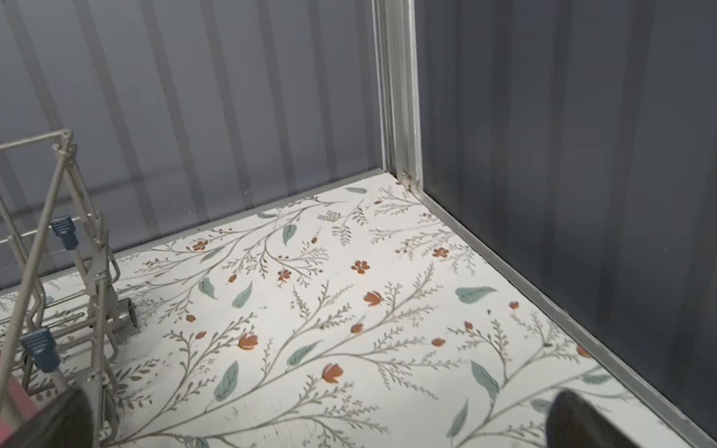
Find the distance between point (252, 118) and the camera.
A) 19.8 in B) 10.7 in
A) 19.8 in
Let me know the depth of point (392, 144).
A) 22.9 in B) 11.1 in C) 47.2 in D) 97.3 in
A) 22.9 in
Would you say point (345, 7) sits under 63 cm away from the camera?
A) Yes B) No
A) Yes
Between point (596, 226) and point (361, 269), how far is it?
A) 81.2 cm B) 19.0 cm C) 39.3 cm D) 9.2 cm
B) 19.0 cm
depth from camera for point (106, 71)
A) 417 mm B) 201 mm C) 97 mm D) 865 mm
A) 417 mm
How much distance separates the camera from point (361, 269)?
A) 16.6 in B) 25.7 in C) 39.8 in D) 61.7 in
A) 16.6 in
